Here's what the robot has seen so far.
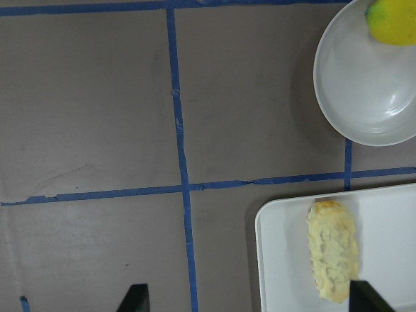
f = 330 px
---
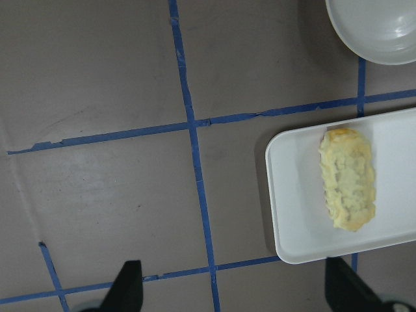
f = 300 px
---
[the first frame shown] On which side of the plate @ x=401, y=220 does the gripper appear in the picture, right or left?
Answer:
Left
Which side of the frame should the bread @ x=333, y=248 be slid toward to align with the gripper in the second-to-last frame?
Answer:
Left
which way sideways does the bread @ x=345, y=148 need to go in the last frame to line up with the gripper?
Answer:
Left
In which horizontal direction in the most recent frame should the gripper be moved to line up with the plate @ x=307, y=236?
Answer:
Right
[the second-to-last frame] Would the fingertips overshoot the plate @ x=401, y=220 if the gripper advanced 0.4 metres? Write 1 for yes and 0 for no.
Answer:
1
